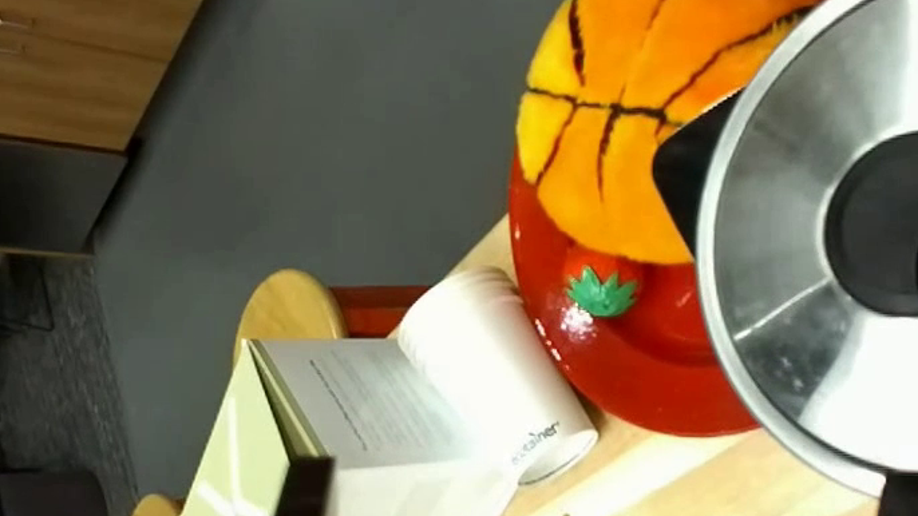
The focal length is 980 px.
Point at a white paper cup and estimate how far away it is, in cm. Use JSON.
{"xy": [466, 333], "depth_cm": 56.0}
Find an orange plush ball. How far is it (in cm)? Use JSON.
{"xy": [669, 26], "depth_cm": 40.8}
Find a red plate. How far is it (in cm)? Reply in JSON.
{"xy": [633, 360], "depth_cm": 52.8}
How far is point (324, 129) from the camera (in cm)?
280.6
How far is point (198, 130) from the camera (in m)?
3.50
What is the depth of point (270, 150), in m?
3.05
